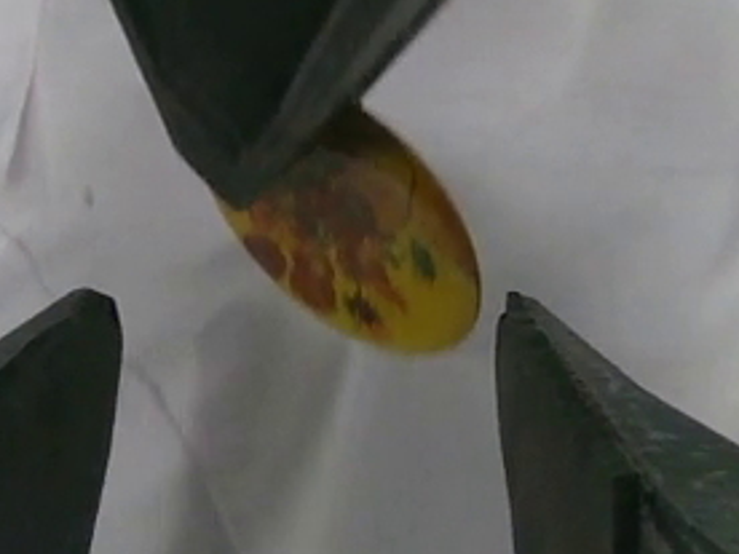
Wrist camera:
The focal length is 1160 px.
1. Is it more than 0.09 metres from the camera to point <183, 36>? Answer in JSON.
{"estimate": true}
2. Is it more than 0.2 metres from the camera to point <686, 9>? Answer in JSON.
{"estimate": true}
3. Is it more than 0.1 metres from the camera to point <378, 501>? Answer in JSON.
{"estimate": true}
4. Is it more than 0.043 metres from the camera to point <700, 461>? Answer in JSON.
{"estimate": true}
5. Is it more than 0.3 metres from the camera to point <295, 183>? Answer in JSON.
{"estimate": false}
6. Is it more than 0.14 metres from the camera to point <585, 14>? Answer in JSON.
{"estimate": true}
